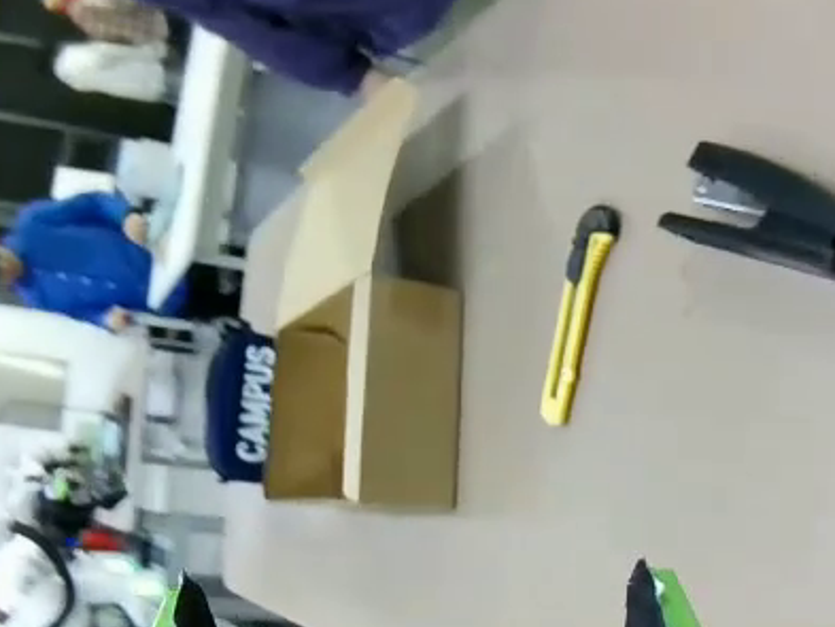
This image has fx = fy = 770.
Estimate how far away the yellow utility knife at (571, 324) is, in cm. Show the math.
Real size ~ 14.4 cm
Edge pixels: (546, 418), (604, 207)
Apparent size = sqrt((604 - 546)**2 + (418 - 207)**2) = 219 px
Depth = focal length * real size / apparent size = 770 * 14.4 / 219 = 50.6 cm
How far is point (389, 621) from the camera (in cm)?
69.0
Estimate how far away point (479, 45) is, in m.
0.673
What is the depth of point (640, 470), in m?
0.435
